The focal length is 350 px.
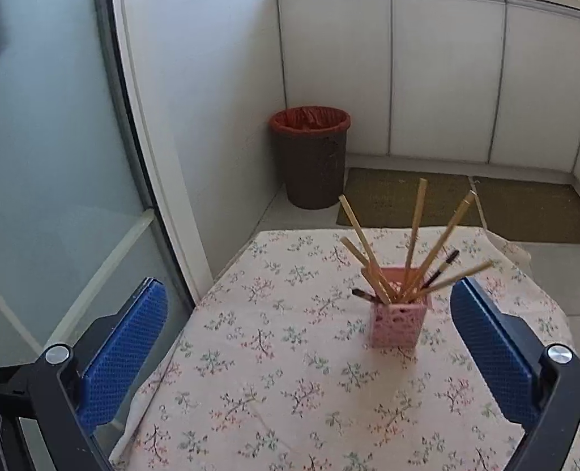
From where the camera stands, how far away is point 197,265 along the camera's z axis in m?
0.599

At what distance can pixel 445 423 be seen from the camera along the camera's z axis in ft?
1.211

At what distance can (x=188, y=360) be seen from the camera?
1.597 feet

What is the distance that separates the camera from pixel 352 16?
3.271 ft

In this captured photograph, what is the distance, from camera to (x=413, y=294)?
436 millimetres

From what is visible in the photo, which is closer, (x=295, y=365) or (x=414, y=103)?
(x=295, y=365)

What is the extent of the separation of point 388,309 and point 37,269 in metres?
0.400

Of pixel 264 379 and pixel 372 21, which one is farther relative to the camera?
pixel 372 21

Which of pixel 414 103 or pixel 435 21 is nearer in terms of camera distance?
pixel 435 21

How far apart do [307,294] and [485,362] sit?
0.497 metres

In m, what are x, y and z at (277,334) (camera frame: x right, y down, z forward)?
(-0.020, 0.152, 0.519)

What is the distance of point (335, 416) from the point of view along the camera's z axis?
0.406 m

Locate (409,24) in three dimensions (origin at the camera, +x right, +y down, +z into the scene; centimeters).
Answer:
(39.4, -69.3, 95.8)

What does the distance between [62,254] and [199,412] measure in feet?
0.870

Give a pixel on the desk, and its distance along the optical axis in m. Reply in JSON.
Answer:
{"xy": [289, 410], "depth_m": 0.419}

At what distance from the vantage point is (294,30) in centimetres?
108.5

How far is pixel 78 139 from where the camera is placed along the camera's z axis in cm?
32.5

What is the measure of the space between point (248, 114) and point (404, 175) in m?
0.678
